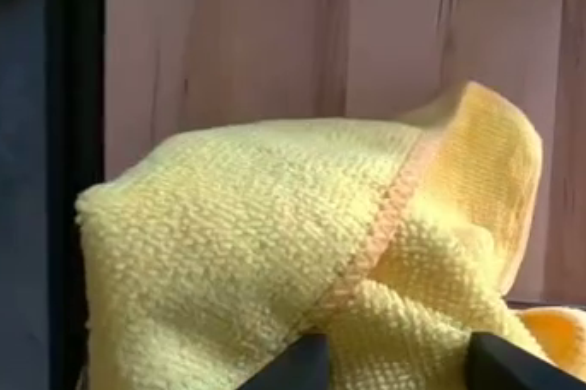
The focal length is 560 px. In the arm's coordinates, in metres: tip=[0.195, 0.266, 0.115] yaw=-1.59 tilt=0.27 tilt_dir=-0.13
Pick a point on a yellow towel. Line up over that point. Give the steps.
Yellow towel: at (337, 226)
Where the gripper would land: (407, 352)
Offset right in the image ~ -0.013 m
Offset up in the image ~ 0.025 m
Image right, in the arm's axes = (cos(yaw), sin(yaw)) = (cos(-1.59), sin(-1.59)) = (-0.019, -1.000)
Image up, in the arm's axes = (-sin(yaw), cos(yaw)) = (1.000, -0.019)
Move = offset right * image right + offset up * image up = -0.013 * (-0.019, -1.000) + 0.025 * (1.000, -0.019) = (0.025, 0.013) m
Target = tip + move = (0.195, 0.266) + (0.025, 0.013) = (0.220, 0.279) m
Length of the move = sqrt(0.025**2 + 0.013**2) = 0.028 m
Already lined up (within 0.02 m)? 0.028 >= 0.02, so no
